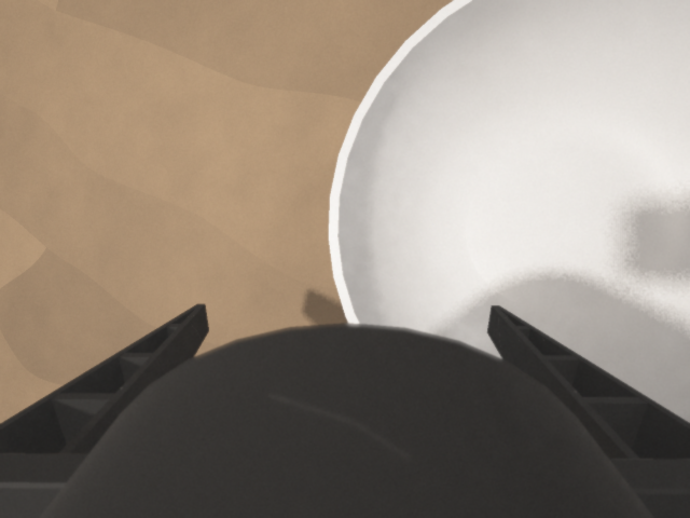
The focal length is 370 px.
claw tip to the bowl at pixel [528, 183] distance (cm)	8
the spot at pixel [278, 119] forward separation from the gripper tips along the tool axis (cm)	7
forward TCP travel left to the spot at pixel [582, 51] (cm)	3
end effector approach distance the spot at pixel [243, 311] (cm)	4
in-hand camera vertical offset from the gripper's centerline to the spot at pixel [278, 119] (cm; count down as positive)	-6
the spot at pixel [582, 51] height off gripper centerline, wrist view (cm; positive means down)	-8
